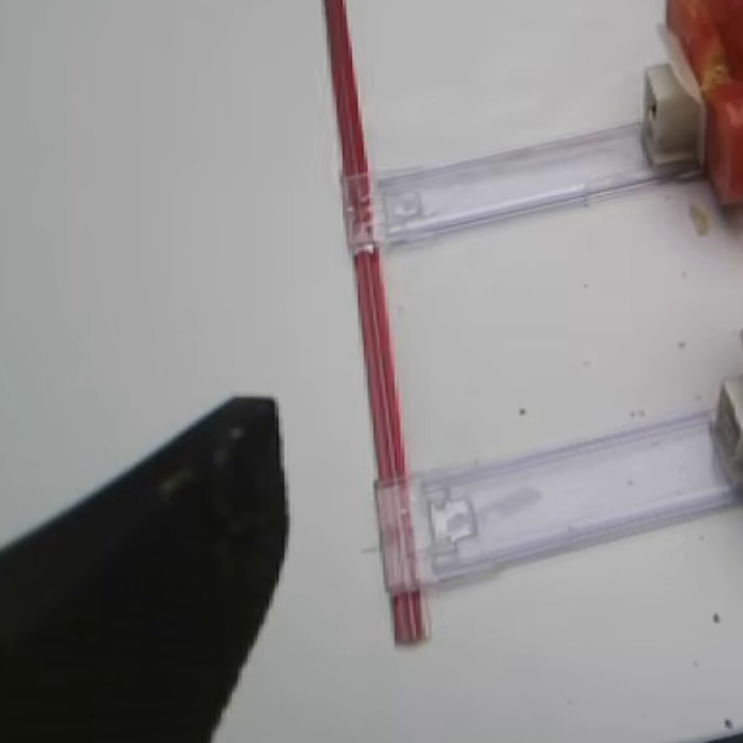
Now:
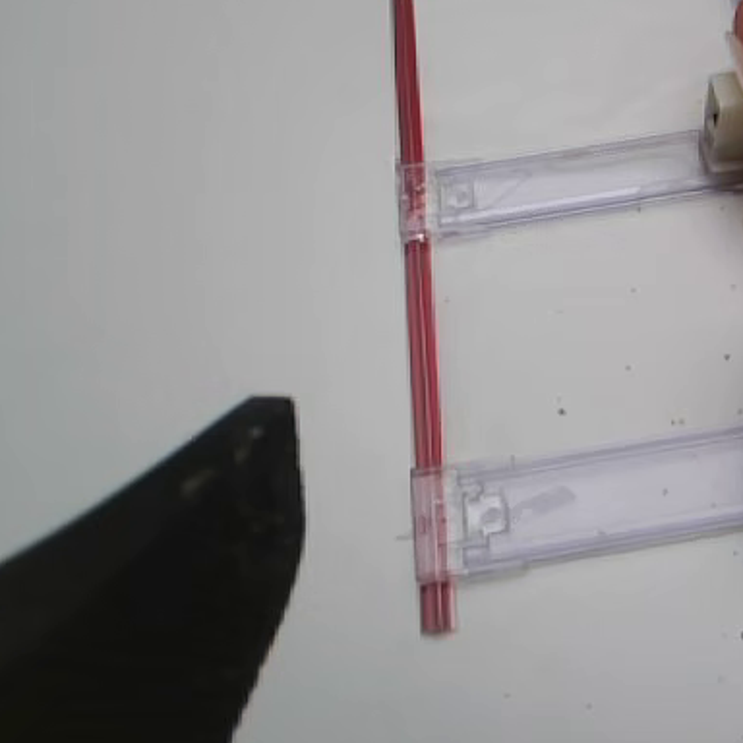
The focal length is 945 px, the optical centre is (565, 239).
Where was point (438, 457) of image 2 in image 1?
[401, 467]
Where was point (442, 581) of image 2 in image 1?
[412, 590]
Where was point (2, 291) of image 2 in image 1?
out of view
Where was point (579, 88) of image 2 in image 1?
[518, 89]
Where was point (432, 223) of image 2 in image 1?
[380, 233]
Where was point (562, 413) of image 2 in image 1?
[523, 413]
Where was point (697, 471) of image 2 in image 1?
[660, 459]
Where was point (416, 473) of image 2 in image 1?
[380, 484]
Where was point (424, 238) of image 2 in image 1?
[373, 249]
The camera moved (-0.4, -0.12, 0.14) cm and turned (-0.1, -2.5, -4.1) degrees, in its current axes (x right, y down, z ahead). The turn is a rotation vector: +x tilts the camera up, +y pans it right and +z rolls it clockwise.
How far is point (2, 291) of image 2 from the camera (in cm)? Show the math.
Same point in image 1: out of view, so can't triangulate
Depth ≈ 40.0 cm
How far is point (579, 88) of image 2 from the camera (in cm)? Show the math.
Same point in image 1: (518, 89)
Lens distortion: small
With the camera's turn undone = (518, 89) rotated by (0.1, 2.5, 4.1) degrees = (570, 86)
Disparity in x = 570 - 579 = -9 px, too small to triangulate
Depth ≈ 43.8 cm
